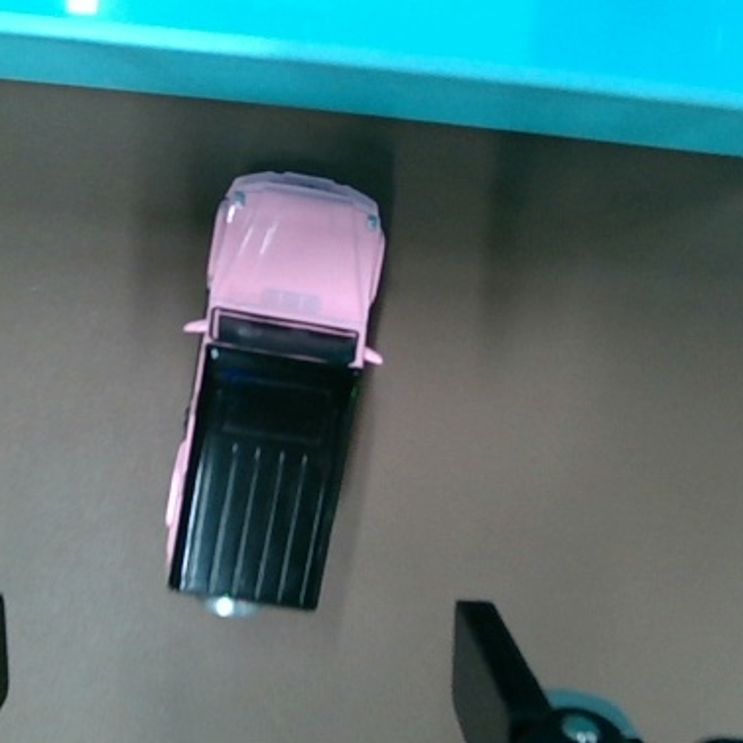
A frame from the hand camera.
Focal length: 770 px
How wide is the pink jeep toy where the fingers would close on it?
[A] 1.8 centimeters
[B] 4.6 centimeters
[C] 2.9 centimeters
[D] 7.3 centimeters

B

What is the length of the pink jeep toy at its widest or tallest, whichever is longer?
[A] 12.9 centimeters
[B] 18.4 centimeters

A

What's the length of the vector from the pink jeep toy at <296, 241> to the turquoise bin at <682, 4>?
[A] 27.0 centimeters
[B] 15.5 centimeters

B

